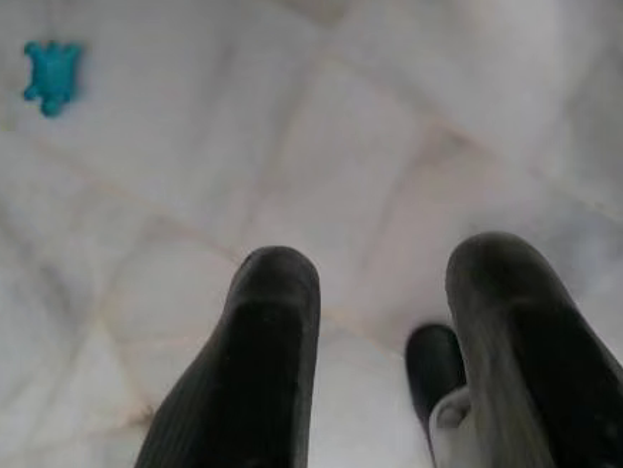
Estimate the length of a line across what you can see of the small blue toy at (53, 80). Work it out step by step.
Actual size ≈ 9.2 cm
Edges: (53, 42), (53, 116)
Size in pixels = 116 - 42 = 74 px
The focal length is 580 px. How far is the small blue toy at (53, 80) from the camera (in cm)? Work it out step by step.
Distance = focal length * actual size / size in pixels = 580 * 9.2 / 74 = 72.1 cm
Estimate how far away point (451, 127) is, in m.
0.640
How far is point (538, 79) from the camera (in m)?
0.630
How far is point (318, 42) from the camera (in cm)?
66.0
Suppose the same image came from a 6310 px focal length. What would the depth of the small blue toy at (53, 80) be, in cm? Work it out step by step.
Distance = focal length * actual size / size in pixels = 6310 * 9.2 / 74 = 784.5 cm
